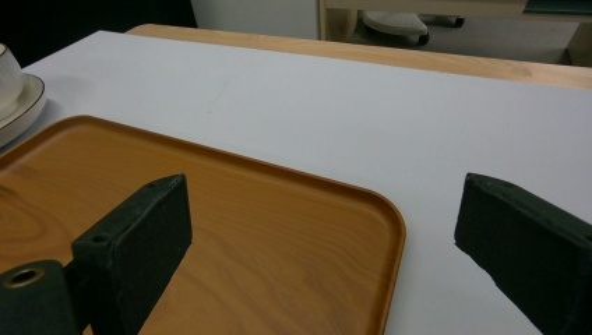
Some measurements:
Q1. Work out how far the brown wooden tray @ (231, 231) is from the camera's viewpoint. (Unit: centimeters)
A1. 22.6 centimeters.

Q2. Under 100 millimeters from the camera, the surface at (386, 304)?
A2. No.

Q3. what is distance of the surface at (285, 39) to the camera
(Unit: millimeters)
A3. 489 millimeters.

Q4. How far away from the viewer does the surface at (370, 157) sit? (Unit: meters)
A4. 0.271 meters.

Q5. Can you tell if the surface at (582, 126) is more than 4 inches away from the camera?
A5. Yes.

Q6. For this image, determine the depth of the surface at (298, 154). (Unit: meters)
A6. 0.282 meters.

